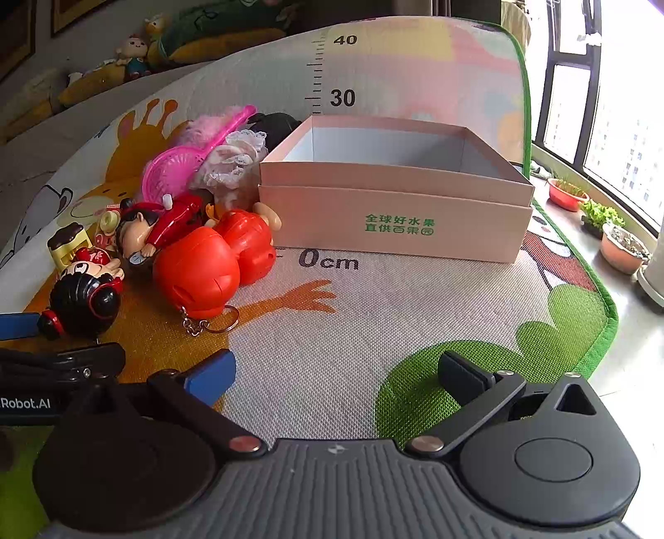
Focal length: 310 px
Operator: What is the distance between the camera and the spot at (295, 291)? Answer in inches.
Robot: 7.7 in
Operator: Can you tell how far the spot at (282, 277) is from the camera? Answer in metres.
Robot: 0.208 m
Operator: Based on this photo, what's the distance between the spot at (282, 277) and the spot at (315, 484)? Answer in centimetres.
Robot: 17.2 cm
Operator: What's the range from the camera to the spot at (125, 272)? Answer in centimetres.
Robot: 21.5 cm
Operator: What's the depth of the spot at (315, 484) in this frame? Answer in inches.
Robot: 1.7 in
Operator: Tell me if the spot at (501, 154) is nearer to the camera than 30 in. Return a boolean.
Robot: True
